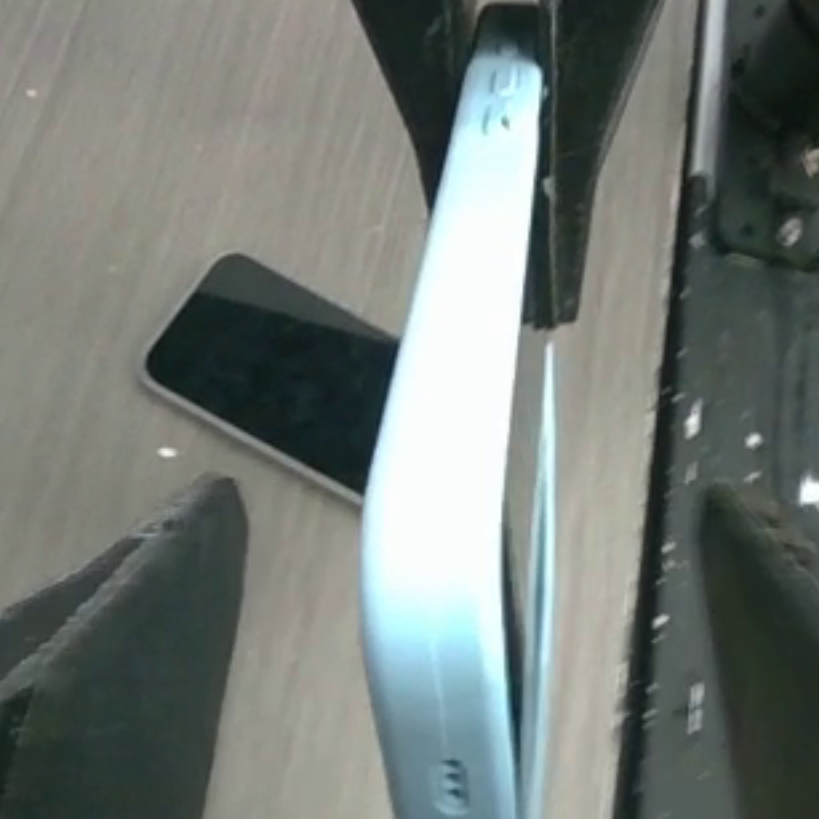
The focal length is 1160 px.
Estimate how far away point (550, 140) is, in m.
0.19
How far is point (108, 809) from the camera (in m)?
0.11
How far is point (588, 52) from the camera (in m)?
0.18
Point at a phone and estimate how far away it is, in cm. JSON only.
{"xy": [265, 358], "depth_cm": 46.0}
